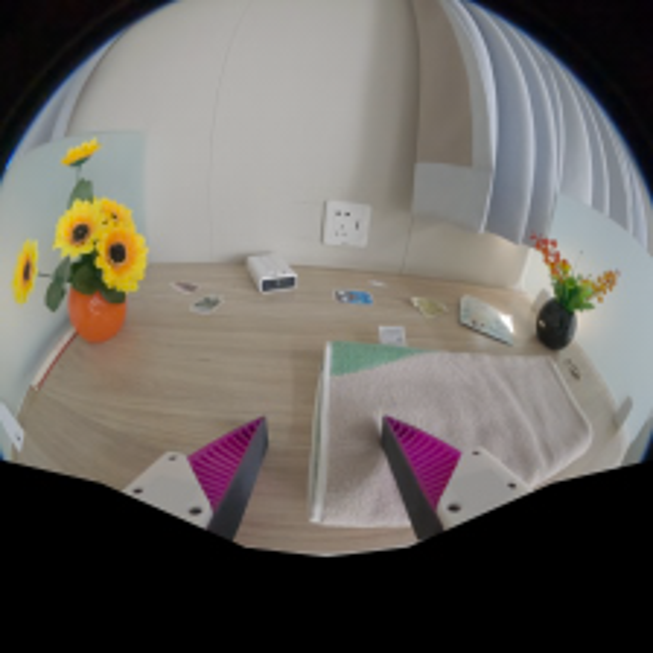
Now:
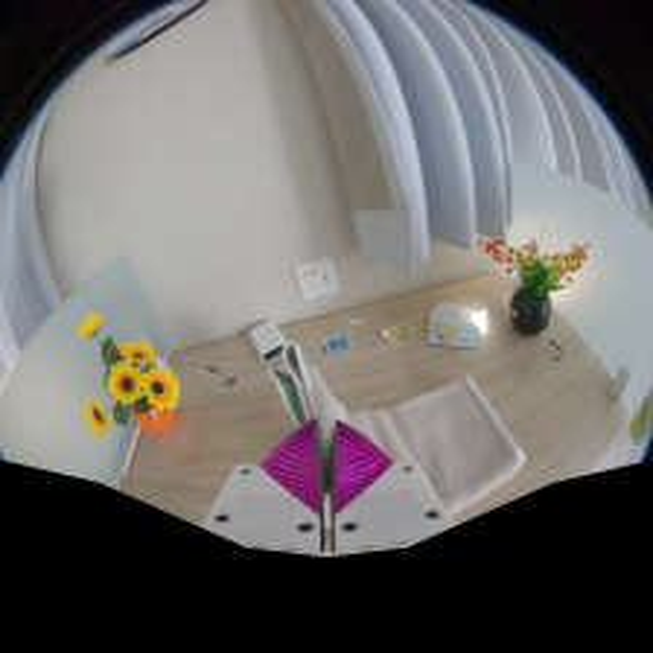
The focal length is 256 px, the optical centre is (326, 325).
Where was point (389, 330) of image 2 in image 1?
[418, 299]
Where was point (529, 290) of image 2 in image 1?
[561, 302]
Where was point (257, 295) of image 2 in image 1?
[273, 220]
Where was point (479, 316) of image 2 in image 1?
[505, 318]
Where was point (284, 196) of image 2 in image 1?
[348, 126]
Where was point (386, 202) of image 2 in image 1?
[464, 159]
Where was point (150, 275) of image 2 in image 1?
[161, 162]
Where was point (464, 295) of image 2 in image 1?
[489, 297]
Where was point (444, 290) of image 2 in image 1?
[469, 286]
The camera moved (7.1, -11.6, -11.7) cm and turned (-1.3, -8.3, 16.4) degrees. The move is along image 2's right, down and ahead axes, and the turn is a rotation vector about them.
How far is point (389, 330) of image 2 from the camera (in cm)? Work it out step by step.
Match in image 1: (418, 299)
Lens distortion: small
Without the rotation = (418, 299) rotated by (1.3, 8.3, -16.4) degrees = (449, 259)
Shift in y = 259 − 330 = -71 px
Pixels from centre = 259 − 325 = -66 px
Depth = (focal length × move down − pixels from centre × move ahead) ÷ shift = (256 × (-11.6) − (-66) × (-11.7)) ÷ (-71) = (-2969.6 − 772.2) ÷ (-71) = -3741.8 ÷ (-71) = 52.7 cm
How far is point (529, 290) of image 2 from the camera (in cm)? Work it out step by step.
Match in image 1: (561, 302)
Lens distortion: too large to triangulate
Depth by eye ≈ 37.3 cm
